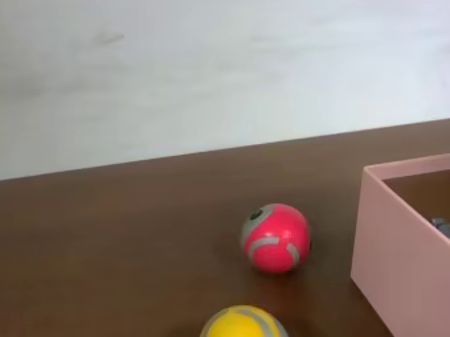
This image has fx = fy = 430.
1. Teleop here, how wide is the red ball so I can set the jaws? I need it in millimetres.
~57 millimetres.
